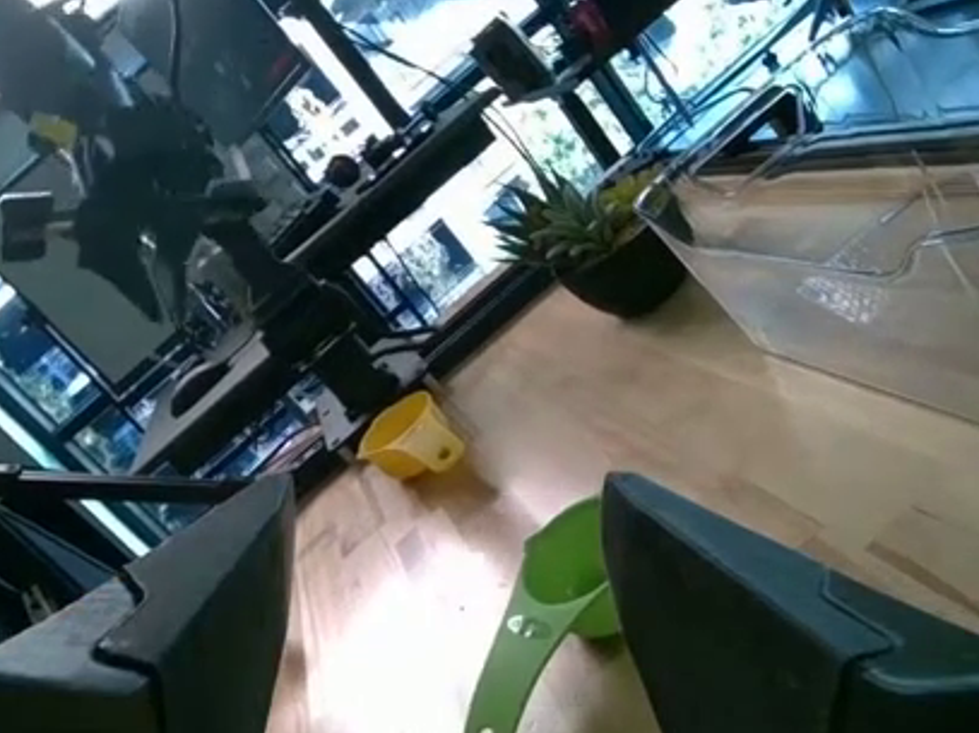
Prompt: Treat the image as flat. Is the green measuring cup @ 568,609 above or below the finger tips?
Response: below

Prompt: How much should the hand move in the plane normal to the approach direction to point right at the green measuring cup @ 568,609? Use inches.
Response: right: 2.7 inches / down: 6.1 inches

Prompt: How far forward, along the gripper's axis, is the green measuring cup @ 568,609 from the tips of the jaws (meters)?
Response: 0.178 meters

